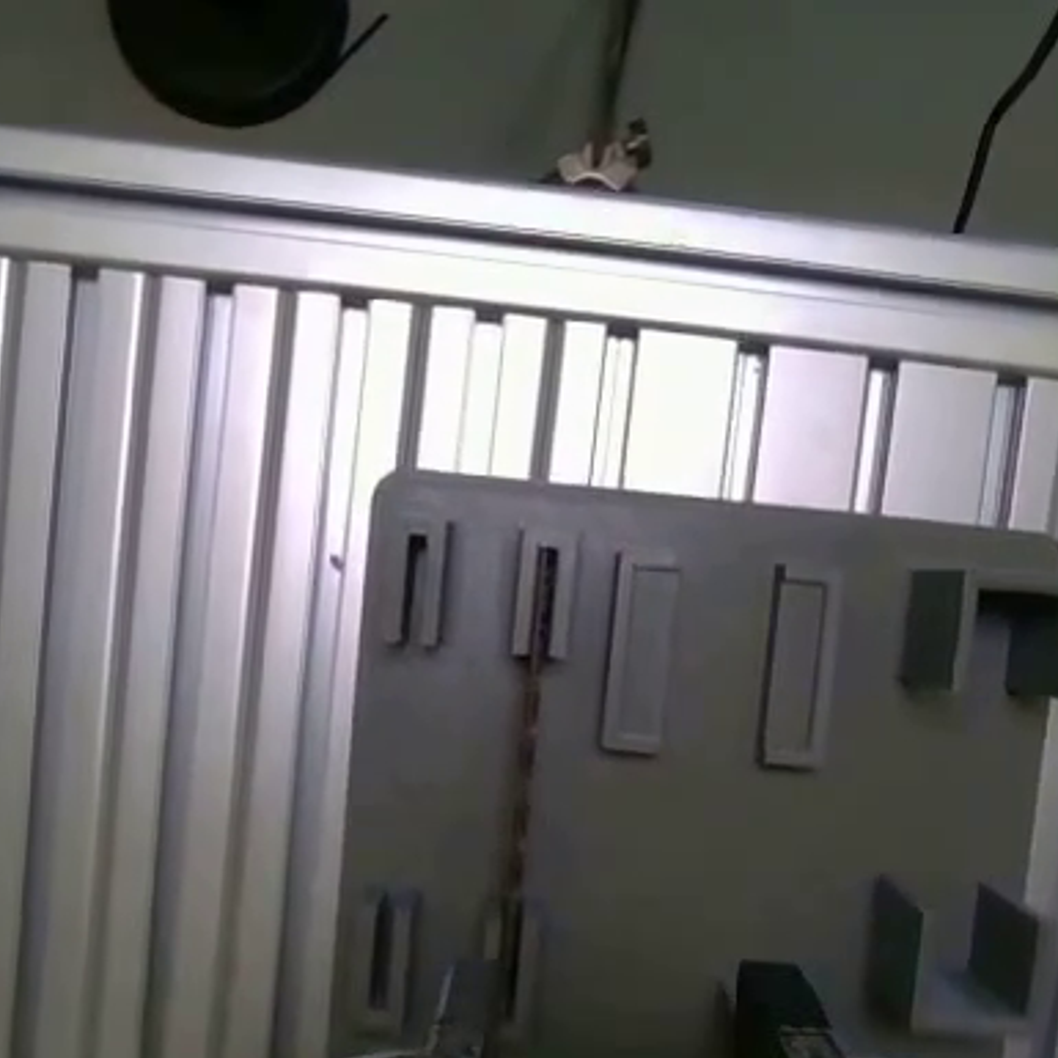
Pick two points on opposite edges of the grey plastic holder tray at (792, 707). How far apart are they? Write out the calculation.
Physical size: about 20.5 cm
Opposite edges: (346, 819), (1022, 885)
Size in the image = sqrt((1022 - 346)^2 + (885 - 819)^2) = 679 px
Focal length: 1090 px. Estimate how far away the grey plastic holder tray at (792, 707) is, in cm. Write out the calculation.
Distance from the camera = focal length * physical size / size in the image = 1090 * 20.5 / 679 = 32.9 cm
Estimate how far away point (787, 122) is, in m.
1.110
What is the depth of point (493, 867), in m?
0.323
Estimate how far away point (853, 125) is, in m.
1.113
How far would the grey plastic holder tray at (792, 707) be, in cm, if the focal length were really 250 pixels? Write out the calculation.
Distance from the camera = focal length * physical size / size in the image = 250 * 20.5 / 679 = 7.5 cm
